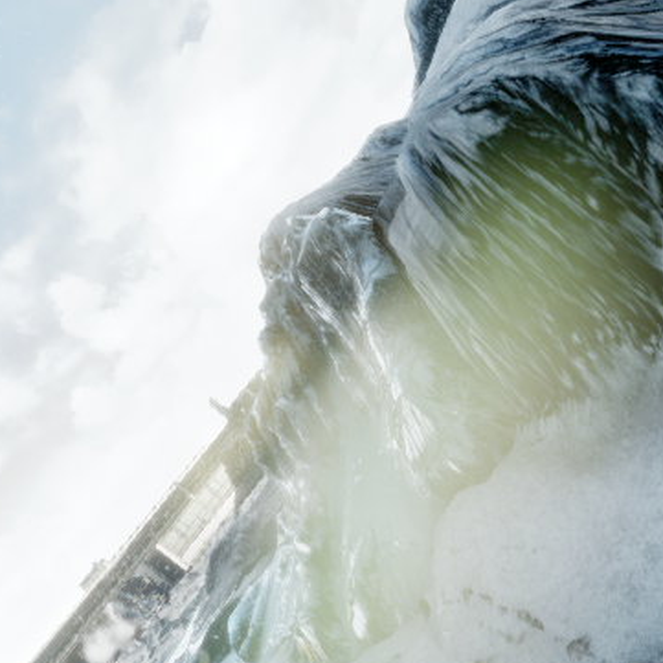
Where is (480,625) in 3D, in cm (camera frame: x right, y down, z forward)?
(130, 258, 491)

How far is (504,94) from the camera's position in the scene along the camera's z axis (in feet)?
15.5

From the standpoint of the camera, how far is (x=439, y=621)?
18.6ft

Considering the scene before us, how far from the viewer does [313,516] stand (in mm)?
8211

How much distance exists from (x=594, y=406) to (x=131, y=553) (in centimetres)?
4020

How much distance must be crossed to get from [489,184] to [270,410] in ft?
18.9

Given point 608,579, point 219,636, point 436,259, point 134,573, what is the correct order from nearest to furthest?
point 608,579
point 436,259
point 219,636
point 134,573

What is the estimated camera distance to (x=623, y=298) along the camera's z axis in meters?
4.55

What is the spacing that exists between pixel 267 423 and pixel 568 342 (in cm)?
570

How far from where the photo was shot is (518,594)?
4717 mm

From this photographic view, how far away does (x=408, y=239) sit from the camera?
5586 mm

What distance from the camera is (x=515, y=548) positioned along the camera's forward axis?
16.6ft

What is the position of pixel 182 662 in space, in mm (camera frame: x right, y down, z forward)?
(-5323, 11847, 19068)

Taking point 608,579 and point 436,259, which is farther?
point 436,259

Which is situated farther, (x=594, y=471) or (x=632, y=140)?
(x=594, y=471)

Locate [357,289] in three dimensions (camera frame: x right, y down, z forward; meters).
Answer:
(0.28, -0.45, 7.33)

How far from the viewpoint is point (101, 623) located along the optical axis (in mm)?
35017

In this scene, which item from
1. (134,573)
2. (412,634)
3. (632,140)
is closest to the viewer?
(632,140)

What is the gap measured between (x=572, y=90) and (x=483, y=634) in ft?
13.7

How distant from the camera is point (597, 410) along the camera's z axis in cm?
493

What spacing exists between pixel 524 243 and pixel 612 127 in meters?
0.93

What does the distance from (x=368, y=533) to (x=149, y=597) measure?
43.6 metres
